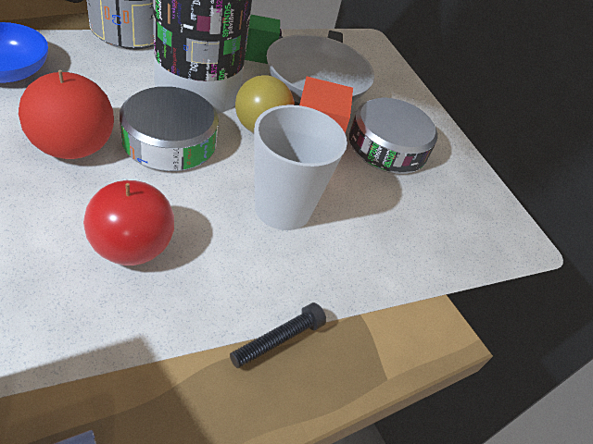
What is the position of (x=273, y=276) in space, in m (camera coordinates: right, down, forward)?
(-0.018, 0.042, 0.409)

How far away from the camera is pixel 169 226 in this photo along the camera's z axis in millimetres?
374

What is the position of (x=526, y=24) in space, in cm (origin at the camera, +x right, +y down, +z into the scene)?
(29.7, -25.5, 67.3)

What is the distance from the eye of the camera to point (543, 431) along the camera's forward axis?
1.371m

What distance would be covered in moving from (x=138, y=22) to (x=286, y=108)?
0.777 feet

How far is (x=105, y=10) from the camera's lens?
538 millimetres

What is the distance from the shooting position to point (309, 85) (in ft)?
1.604

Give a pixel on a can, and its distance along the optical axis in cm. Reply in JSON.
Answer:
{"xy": [169, 129], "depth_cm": 44.7}

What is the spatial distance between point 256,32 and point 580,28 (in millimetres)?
381

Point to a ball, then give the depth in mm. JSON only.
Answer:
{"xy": [260, 98], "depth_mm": 477}

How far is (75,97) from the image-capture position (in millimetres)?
409

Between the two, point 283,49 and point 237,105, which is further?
point 283,49

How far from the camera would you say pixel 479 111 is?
2.543ft

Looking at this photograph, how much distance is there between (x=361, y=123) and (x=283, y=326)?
23.1 centimetres

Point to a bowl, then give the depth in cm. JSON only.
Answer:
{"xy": [318, 64], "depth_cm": 60.5}

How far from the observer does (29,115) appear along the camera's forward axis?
40.6 centimetres

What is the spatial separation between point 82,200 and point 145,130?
77 mm

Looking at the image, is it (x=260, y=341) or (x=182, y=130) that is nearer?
(x=260, y=341)

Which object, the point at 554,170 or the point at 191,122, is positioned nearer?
the point at 191,122

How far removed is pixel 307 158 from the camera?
1.464 ft

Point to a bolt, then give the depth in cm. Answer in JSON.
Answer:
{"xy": [280, 335], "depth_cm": 36.0}
